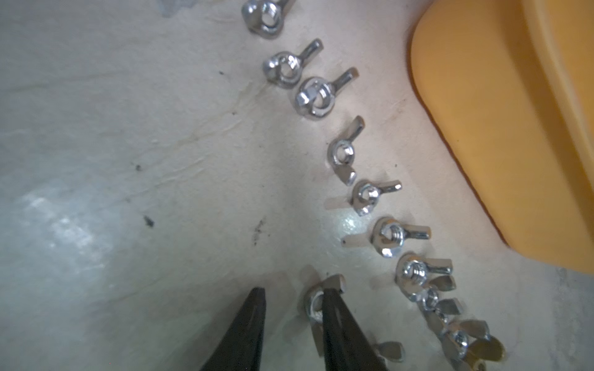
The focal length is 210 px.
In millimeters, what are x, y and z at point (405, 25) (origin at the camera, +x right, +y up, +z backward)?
(82, 108, -153)

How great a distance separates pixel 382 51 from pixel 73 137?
0.17 meters

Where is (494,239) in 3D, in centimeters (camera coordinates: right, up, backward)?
(17.7, -4.6, -18.4)

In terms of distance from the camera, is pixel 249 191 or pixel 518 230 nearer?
pixel 249 191

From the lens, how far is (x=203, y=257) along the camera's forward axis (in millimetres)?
90

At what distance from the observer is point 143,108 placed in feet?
0.27

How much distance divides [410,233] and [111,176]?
159 mm

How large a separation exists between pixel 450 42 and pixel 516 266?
205mm

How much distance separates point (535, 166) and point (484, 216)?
0.07m

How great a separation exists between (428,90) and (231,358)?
17.4 centimetres

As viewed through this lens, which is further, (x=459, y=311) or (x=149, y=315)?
(x=459, y=311)

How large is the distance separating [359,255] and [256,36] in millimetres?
125

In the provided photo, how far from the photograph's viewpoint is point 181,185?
3.47 inches

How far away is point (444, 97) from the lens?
139 millimetres

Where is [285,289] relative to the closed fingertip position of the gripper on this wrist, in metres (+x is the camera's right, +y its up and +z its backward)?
(-0.005, 0.001, -0.010)

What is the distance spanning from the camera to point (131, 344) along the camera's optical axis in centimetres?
7.9

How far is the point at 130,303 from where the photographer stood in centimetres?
8.0

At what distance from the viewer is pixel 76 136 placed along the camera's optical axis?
7.5 cm

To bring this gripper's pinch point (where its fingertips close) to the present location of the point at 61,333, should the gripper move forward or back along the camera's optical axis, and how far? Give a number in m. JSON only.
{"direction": "back", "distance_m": 0.024}

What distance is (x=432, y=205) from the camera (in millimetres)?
154

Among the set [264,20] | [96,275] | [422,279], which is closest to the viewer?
[96,275]

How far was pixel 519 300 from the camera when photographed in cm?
19.7

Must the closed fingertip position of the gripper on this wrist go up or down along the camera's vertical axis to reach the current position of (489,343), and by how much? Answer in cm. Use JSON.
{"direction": "down", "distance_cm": 5.5}

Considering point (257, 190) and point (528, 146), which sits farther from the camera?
point (528, 146)

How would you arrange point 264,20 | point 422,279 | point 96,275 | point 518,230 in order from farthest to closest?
point 518,230, point 422,279, point 264,20, point 96,275

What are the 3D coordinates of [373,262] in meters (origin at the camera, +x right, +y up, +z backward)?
(0.050, -0.045, -0.129)

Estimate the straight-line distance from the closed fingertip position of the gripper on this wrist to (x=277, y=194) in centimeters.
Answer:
4.7
